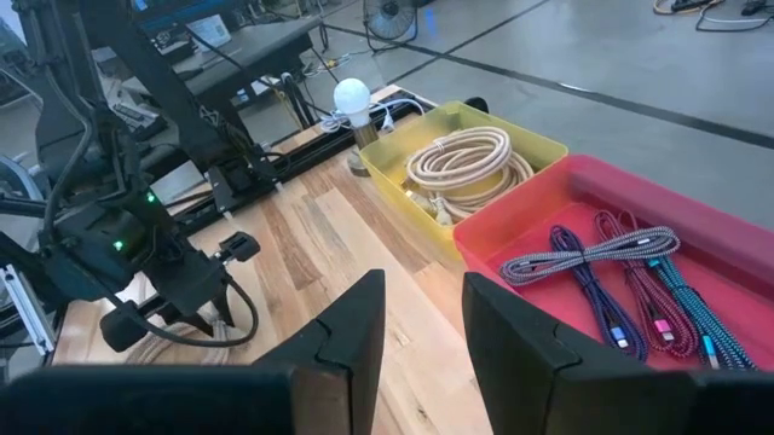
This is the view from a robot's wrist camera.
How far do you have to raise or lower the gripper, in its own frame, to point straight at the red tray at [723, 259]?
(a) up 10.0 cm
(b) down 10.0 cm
b
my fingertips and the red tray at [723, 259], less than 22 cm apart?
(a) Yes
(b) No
b
